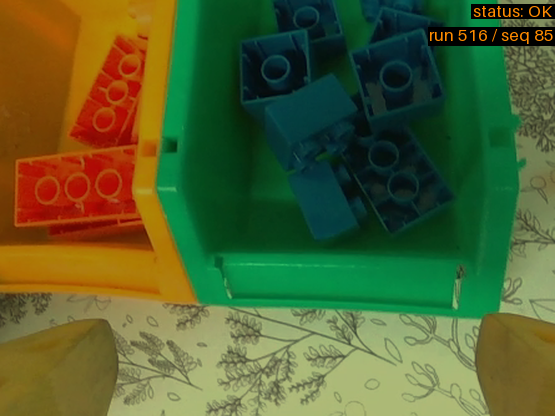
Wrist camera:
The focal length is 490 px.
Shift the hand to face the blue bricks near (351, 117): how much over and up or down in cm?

Move 2.3 centimetres right and 0.4 centimetres up to align with the blue bricks near (351, 117).

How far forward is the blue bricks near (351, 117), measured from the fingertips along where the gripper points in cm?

11.0 centimetres from the fingertips.

